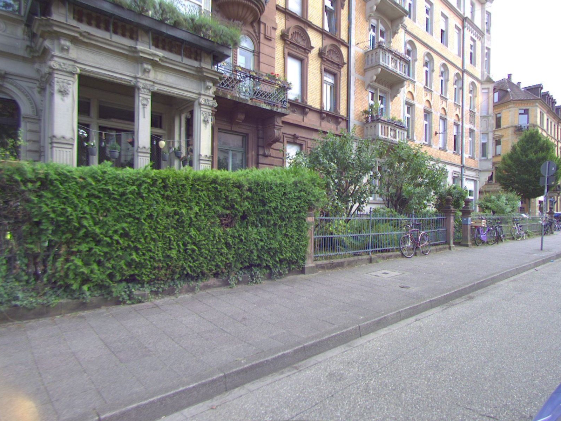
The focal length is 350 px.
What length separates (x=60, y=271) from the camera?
15.2 feet

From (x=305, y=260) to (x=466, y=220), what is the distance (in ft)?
29.6

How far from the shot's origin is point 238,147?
13701 mm

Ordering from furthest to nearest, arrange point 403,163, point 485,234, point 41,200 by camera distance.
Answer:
point 485,234 > point 403,163 > point 41,200

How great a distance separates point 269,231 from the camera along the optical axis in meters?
6.71

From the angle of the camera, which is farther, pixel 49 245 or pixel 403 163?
pixel 403 163

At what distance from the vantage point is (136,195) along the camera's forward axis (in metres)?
5.16

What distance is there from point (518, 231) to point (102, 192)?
19684 millimetres

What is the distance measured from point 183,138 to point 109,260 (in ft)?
23.7

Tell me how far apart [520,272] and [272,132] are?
9364 mm

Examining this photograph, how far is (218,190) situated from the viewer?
6013mm

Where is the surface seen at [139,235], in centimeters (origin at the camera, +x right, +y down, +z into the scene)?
(-206, 34, 517)

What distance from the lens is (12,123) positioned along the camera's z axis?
30.6ft

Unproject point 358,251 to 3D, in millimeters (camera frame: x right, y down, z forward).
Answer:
(2076, 1048, 9132)

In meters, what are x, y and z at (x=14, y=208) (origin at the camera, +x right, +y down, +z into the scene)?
(-3.25, -0.02, 4.42)

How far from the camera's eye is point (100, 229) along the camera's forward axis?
484 centimetres

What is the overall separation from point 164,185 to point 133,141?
15.0 ft

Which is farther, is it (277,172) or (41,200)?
(277,172)

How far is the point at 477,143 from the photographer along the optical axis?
28992 millimetres

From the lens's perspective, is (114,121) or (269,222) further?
(114,121)

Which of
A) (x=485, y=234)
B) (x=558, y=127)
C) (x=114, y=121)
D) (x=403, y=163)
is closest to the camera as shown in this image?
(x=114, y=121)

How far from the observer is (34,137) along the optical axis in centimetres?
937

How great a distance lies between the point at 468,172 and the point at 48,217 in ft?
98.2
